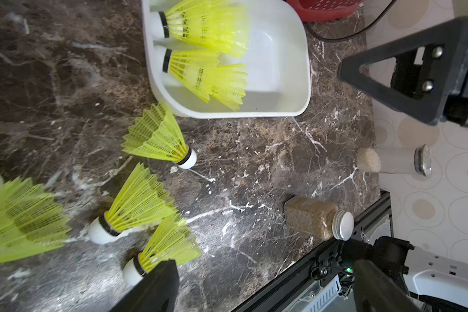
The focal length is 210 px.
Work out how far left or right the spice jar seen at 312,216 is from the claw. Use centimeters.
8.0cm right or so.
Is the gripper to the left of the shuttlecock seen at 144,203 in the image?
no
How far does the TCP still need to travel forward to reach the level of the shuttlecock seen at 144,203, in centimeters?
About 10.3cm.
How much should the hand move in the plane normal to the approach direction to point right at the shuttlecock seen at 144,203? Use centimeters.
It's 11.9cm left and 5.1cm down in the gripper's frame.
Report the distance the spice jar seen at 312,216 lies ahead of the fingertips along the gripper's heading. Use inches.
7.9in more.
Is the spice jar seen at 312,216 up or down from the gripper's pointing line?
In the gripper frame, the vertical direction toward the spice jar seen at 312,216 is down.
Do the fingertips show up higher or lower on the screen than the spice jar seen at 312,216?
In the photo, the fingertips appear lower than the spice jar seen at 312,216.
